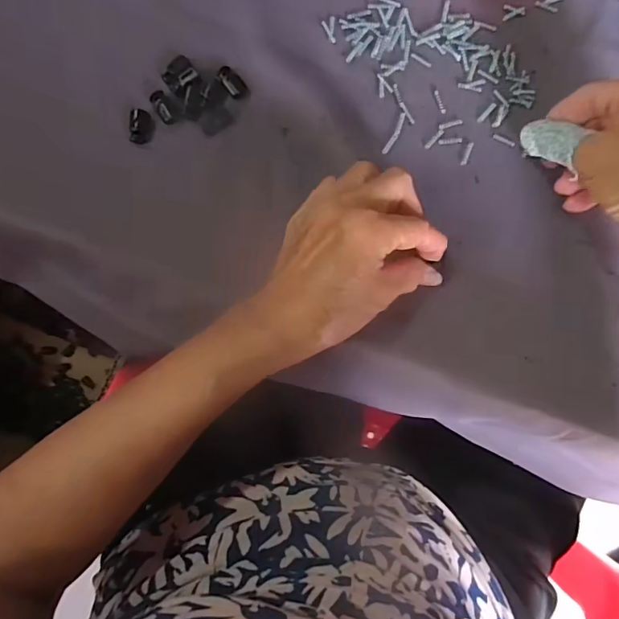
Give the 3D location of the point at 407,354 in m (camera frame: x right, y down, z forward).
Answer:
(0.067, 0.031, 0.325)

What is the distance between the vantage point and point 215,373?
0.264 m

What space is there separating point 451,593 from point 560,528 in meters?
0.170

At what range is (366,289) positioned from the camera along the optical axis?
0.267 m

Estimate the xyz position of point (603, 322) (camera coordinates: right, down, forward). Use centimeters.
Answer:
(20.3, 0.9, 33.2)

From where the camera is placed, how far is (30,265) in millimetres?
334

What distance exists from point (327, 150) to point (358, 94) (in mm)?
44

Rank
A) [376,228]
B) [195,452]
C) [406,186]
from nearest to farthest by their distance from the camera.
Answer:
[376,228]
[406,186]
[195,452]

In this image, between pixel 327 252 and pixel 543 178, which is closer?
pixel 327 252

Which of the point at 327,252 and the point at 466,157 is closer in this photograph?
the point at 327,252

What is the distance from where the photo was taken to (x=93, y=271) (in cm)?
31.7

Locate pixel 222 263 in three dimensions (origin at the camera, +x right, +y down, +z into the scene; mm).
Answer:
(-57, -30, 314)

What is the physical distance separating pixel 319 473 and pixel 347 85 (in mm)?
285

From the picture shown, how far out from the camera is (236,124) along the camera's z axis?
1.047 ft

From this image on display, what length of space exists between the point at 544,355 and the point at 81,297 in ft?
1.067

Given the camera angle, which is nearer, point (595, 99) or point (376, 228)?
point (376, 228)

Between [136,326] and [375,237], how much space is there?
0.174m

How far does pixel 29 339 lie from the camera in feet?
2.559

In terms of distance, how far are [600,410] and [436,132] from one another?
223 millimetres

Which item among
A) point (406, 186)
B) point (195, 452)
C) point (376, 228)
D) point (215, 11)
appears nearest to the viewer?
point (376, 228)

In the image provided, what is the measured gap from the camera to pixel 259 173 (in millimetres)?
319

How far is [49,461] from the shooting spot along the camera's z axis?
0.263 metres

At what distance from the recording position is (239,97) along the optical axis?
12.55 inches
